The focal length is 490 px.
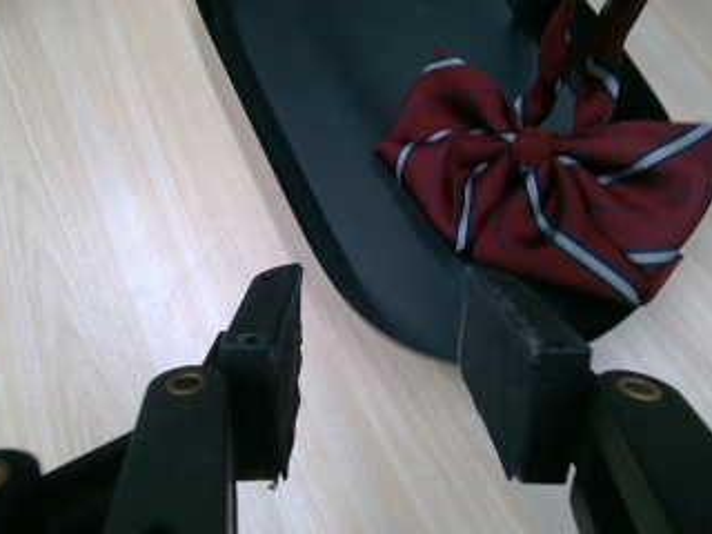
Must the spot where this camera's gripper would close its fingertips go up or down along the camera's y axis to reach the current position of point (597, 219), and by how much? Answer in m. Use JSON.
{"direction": "up", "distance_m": 0.025}

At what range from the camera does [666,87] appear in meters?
0.236

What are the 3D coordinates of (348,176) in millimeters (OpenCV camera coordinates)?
(-4, -44, 237)

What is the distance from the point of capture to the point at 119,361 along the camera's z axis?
0.226 m

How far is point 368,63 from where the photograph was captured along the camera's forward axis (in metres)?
0.251

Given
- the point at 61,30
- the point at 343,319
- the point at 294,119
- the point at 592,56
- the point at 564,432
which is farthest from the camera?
the point at 61,30

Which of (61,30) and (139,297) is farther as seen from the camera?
(61,30)

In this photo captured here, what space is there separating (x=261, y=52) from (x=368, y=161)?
3.49 inches

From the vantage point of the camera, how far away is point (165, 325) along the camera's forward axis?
22.9 centimetres

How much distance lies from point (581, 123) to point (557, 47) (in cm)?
3.2

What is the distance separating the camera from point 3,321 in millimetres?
236

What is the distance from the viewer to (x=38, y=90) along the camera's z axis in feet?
0.884

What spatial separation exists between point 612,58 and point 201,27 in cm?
21.1

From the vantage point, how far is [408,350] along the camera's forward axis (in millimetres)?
216

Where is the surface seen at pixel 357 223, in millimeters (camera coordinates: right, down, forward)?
(0, -21, 231)

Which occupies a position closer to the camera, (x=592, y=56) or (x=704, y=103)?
(x=592, y=56)

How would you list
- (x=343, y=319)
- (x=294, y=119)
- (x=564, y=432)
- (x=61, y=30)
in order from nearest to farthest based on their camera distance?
(x=564, y=432)
(x=343, y=319)
(x=294, y=119)
(x=61, y=30)

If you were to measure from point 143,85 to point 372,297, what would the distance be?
0.175 metres

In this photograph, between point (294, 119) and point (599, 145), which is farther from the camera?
point (294, 119)

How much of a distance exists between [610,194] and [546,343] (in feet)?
0.457

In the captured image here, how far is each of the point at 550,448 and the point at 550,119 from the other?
19.7 cm

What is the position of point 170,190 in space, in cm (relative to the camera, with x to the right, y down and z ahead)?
(-9.6, -4.0, 24.6)

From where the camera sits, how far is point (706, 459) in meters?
0.057

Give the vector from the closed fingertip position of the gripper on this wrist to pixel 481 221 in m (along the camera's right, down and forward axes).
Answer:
(0.049, -0.026, 0.095)

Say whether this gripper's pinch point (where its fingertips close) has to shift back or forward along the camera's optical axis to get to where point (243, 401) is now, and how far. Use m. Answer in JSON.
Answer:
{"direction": "back", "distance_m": 0.041}

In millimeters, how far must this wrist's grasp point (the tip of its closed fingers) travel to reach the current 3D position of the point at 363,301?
110

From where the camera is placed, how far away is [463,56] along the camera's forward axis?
0.247 m
